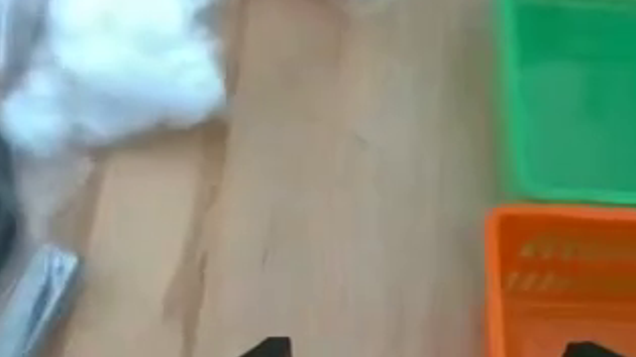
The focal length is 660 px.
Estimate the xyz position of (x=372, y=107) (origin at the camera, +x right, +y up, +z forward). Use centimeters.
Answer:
(2.5, 3.1, 29.7)

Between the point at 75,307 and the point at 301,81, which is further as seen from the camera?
the point at 301,81

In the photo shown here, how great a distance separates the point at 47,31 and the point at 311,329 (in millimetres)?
169

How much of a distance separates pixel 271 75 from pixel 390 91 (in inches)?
2.14

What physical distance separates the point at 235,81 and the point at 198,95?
33 mm

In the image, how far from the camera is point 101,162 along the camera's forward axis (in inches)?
11.03

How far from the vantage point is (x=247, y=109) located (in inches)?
11.67

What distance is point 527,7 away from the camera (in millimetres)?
326

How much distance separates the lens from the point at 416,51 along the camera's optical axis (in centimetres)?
31.4

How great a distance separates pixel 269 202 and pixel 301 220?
1.6 centimetres

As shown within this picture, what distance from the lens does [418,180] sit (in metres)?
0.280

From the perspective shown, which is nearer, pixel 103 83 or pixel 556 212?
pixel 556 212

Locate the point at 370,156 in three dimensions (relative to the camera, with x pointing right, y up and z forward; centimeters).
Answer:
(2.3, 0.9, 28.5)

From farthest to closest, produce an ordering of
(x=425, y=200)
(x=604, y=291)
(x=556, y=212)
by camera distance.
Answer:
(x=425, y=200) → (x=604, y=291) → (x=556, y=212)

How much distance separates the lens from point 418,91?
0.302 m

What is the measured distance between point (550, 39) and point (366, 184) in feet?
0.394

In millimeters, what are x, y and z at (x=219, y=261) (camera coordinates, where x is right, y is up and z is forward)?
(-39, -33, 261)

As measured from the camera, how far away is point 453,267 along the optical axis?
0.260 metres

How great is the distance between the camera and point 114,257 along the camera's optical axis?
0.262 metres

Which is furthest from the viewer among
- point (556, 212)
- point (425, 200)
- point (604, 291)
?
point (425, 200)

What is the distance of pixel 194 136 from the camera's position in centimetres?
28.9

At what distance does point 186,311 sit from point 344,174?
0.086 metres

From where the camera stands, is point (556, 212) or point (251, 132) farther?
point (251, 132)
